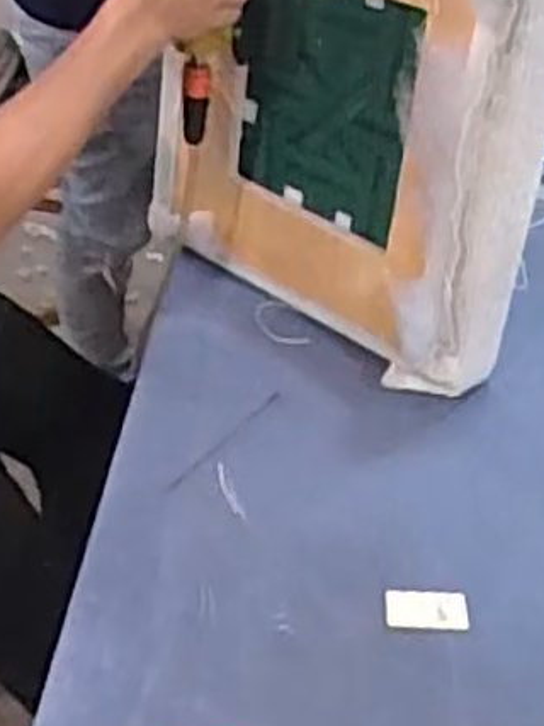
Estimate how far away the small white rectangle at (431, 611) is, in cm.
90.6
